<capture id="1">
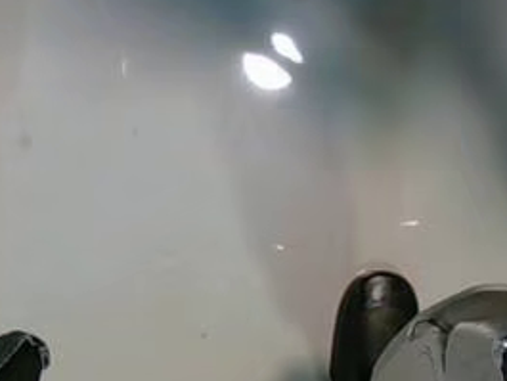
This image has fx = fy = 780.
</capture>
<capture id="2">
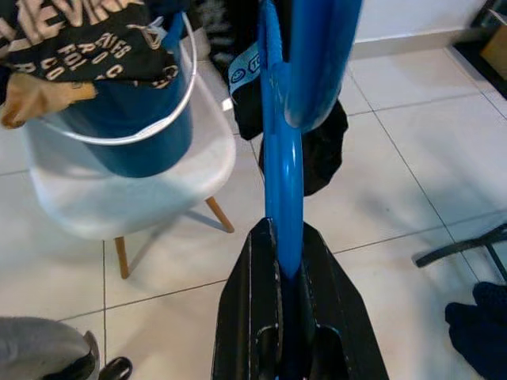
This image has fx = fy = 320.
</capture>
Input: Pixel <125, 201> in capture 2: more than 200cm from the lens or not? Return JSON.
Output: {"answer": false}
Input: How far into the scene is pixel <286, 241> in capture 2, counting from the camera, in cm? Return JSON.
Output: {"answer_cm": 7.8}
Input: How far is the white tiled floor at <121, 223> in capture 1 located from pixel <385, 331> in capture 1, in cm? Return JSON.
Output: {"answer_cm": 21.5}
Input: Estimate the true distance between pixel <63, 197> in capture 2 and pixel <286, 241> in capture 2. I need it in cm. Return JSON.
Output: {"answer_cm": 67.3}
